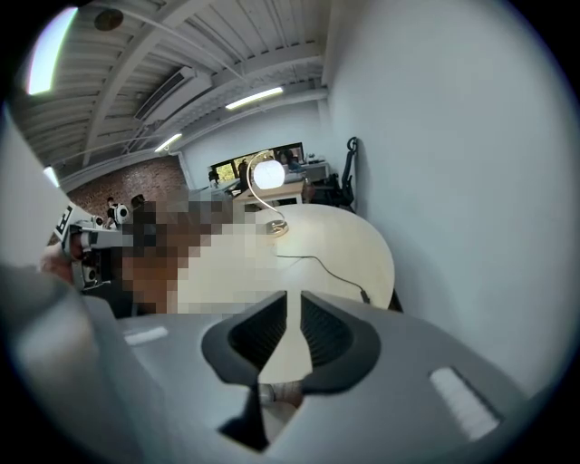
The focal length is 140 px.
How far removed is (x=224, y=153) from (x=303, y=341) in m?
4.901

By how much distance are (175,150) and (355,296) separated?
6.190 meters

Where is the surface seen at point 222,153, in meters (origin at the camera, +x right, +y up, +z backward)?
(-2.196, 2.377, -3.810)

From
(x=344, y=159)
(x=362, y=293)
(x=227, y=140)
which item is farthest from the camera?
(x=227, y=140)

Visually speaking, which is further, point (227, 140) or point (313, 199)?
point (227, 140)

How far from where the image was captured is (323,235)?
0.621m

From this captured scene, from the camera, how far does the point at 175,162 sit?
3.882m

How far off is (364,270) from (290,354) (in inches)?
12.86

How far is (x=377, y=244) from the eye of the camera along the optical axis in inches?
19.50

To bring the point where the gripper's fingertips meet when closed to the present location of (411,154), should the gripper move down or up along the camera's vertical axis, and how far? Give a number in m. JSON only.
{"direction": "up", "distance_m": 0.462}

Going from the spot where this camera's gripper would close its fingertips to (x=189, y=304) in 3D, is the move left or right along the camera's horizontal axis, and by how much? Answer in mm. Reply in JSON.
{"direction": "left", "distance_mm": 360}

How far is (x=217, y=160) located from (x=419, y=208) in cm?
508.5

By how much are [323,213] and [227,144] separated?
14.265ft

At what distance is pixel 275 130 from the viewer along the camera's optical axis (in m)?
3.274

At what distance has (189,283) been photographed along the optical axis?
48.9 centimetres

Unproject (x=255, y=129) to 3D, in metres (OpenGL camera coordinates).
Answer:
(-1.015, 2.773, -3.302)

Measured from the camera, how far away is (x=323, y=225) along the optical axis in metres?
0.693

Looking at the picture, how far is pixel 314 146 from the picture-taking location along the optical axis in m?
3.355

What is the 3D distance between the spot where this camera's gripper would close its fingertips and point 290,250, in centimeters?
47.1

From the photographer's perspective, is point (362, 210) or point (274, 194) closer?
point (274, 194)

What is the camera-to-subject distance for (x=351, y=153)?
1433 mm

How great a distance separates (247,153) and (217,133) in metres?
1.237

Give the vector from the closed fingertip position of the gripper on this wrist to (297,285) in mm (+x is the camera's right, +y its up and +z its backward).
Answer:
(27, -130, -314)

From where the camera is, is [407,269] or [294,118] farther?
[294,118]

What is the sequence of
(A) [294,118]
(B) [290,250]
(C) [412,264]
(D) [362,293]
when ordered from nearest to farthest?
(D) [362,293] < (B) [290,250] < (C) [412,264] < (A) [294,118]

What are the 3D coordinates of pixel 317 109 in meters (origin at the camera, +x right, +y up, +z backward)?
(0.664, 3.010, -2.809)

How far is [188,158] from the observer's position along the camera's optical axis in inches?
156.95
